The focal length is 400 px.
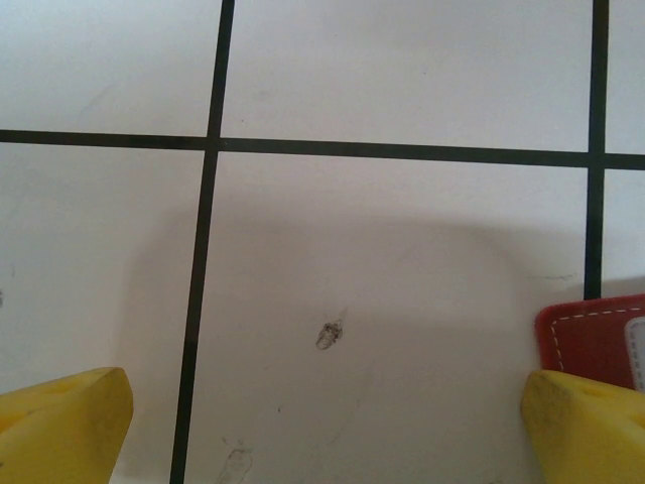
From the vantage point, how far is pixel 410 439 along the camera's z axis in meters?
0.098

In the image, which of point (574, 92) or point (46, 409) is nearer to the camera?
point (46, 409)

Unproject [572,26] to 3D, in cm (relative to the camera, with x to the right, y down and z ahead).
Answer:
(6.5, -5.6, 10.1)

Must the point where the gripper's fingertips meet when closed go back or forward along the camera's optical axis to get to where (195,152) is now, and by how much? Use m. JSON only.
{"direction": "forward", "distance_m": 0.018}

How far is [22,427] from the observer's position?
6.5cm

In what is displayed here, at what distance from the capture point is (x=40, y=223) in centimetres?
11.6

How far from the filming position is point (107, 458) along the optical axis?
0.279 ft

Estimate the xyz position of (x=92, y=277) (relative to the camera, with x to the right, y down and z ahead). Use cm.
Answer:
(-6.5, 1.0, 11.3)

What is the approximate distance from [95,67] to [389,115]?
0.292 feet

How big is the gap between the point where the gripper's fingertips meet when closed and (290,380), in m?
0.013

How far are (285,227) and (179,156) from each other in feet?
0.121

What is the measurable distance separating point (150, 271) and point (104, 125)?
46 millimetres

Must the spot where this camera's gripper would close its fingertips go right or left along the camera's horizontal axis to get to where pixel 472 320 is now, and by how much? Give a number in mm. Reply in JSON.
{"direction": "right", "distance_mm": 36}

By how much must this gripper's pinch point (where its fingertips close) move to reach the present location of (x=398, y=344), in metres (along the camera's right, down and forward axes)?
(0.018, -0.009, 0.006)

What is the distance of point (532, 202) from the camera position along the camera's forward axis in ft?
0.324

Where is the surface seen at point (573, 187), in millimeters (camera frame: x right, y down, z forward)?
(63, -14, 98)

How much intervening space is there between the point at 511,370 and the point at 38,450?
9.8 centimetres

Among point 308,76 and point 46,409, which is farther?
point 308,76

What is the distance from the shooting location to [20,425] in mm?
66

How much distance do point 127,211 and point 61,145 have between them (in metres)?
0.030

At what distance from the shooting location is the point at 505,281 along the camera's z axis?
0.098 m

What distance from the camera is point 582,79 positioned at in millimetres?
100

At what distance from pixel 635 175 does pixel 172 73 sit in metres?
0.126

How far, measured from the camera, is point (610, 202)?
9.6 cm
